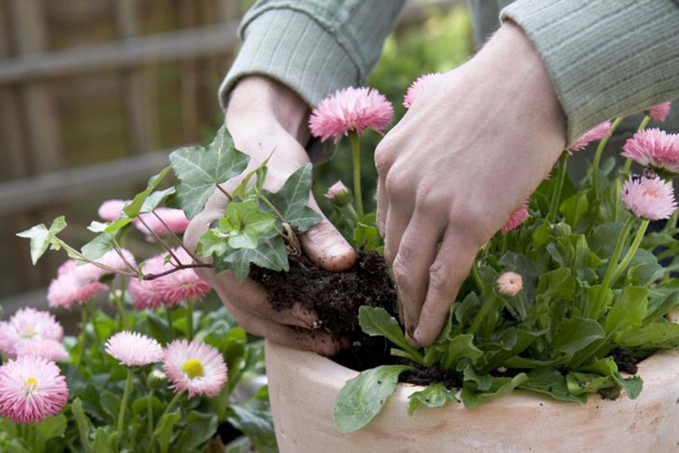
Prompt: Distance of the green leaf at (204, 171) from the lens?
Response: 755 millimeters

Prompt: Does pixel (28, 344) lie farther from the camera than pixel (452, 150)?
Response: yes

Prompt: I need to know: is the dark soil clump at (331, 290) over 1000 millimeters from the camera?
Response: no

Prompt: Can you tell how far pixel (540, 165) is from the camera?
Response: 662 millimeters

Prompt: Distance, the dark soil clump at (331, 290) to the green leaf at (204, 171)?
Response: 94 millimeters

Prompt: What distance is pixel (280, 170) from the camera at?
Response: 796 millimeters

